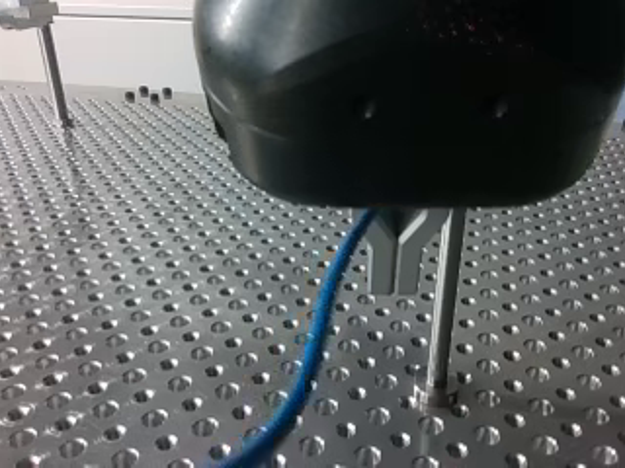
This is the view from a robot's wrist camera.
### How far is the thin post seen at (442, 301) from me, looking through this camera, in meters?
The camera is 0.211 m from the thin post seen at (442, 301).

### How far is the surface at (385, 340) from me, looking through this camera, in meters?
The camera is 0.263 m from the surface at (385, 340).

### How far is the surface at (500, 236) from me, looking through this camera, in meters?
The camera is 0.357 m from the surface at (500, 236).

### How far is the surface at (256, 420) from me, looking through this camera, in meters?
The camera is 0.220 m from the surface at (256, 420).

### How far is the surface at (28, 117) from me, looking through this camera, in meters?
The camera is 0.607 m from the surface at (28, 117).

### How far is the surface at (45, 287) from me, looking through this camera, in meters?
The camera is 0.310 m from the surface at (45, 287).

